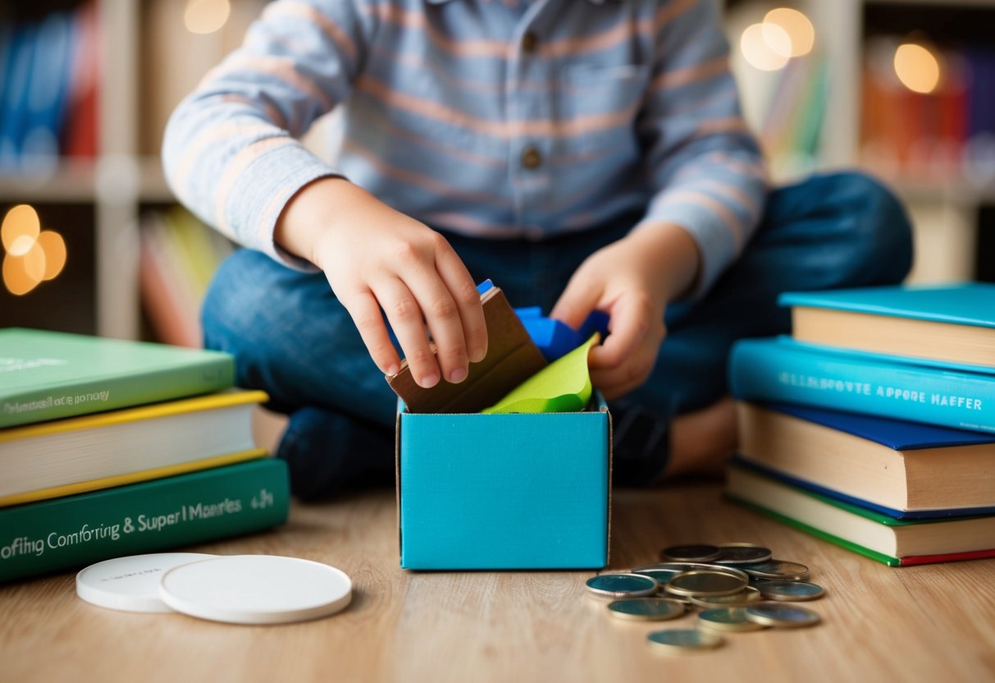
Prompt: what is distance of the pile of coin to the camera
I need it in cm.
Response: 68.4

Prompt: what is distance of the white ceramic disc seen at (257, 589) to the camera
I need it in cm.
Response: 68.0

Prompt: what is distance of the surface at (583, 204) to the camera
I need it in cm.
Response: 102.0

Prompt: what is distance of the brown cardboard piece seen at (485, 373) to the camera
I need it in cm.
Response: 74.9

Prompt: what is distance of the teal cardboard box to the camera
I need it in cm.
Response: 71.4

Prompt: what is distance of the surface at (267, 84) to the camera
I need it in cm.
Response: 91.2

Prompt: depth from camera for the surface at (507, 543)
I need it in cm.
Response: 72.2

